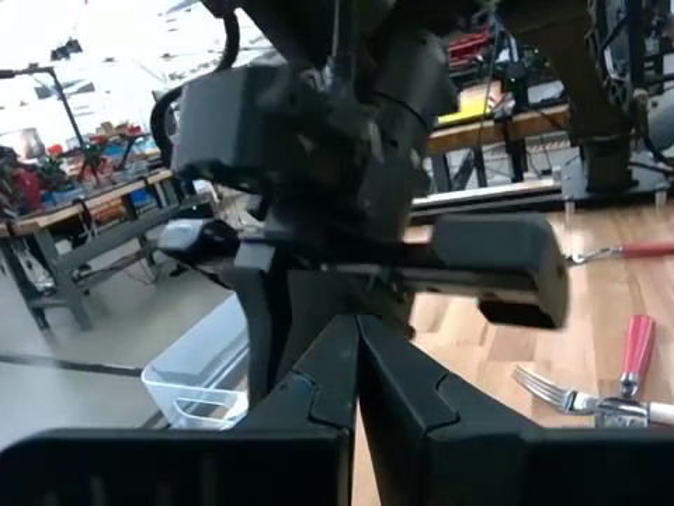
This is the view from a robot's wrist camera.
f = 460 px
depth at the spot at pixel (266,284): 0.18 meters.
camera-nearest of the spot at pixel (306,408) and the spot at pixel (497,255): The spot at pixel (306,408).
the spot at pixel (188,293) depth estimate: 3.44 meters.
the spot at pixel (230,408) camera range: 0.31 meters.
camera range to the spot at pixel (56,35): 4.62 meters.
the spot at pixel (412,370) range from camera: 0.08 meters.
